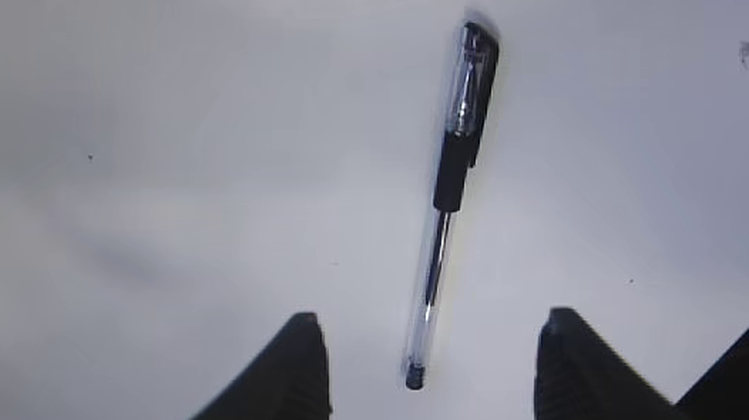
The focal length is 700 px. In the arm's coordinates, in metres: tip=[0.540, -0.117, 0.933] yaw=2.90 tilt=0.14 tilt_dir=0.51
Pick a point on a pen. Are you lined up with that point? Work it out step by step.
Pen: pixel (479, 50)
Where the gripper would land: (458, 63)
Gap right in the image ≈ 0.007 m
Gap up in the image ≈ 0.006 m
Image right, in the arm's axes = (cos(yaw), sin(yaw)) = (cos(2.90), sin(2.90)) = (-0.971, 0.239)
Image up, in the arm's axes = (-sin(yaw), cos(yaw)) = (-0.239, -0.971)
Move = gap right × image right + gap up × image up = 0.007 × (-0.971, 0.239) + 0.006 × (-0.239, -0.971) = (-0.008, -0.004) m
Target = tip + move = (0.540, -0.117) + (-0.008, -0.004) = (0.532, -0.121) m
Length of the move = √((-0.008)² + (-0.004)²) = 0.009 m
Lined up (within 0.02 m)? 0.009 < 0.02, so yes
